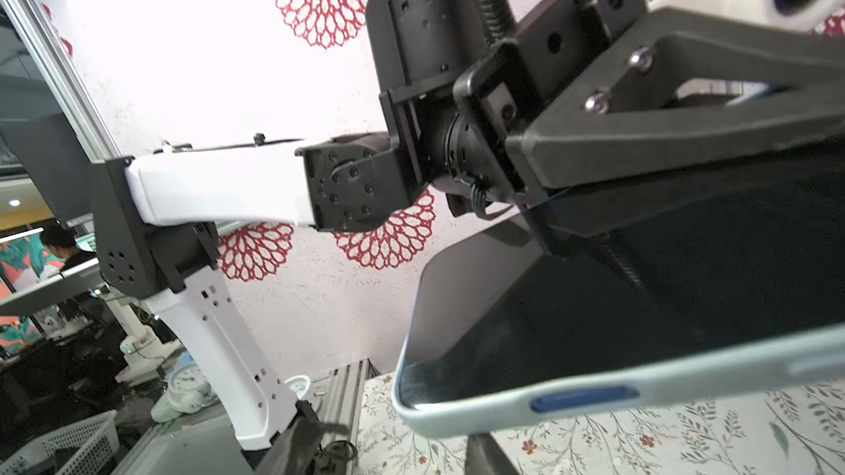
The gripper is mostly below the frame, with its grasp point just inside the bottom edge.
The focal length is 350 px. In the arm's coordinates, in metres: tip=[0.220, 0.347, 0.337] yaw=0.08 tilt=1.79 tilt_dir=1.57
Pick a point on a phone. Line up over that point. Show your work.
Phone: pixel (669, 288)
Spot straight below the gripper: below the image
Offset right in the image ≈ 0.078 m
Offset up in the image ≈ 0.000 m
Image right, in the arm's axes = (cos(yaw), sin(yaw)) = (cos(0.08), sin(0.08)) = (0.997, 0.080)
Image up, in the arm's axes = (-sin(yaw), cos(yaw)) = (-0.080, 0.997)
Move = offset right × image right + offset up × image up = 0.078 × (0.997, 0.080) + 0.000 × (-0.080, 0.997) = (0.078, 0.006) m
Target = tip + move = (0.220, 0.347) + (0.078, 0.006) = (0.298, 0.353) m
Distance to move = √(0.078² + 0.006²) = 0.078 m
Lined up to begin with (within 0.02 m)? 0.078 ≥ 0.02, so no
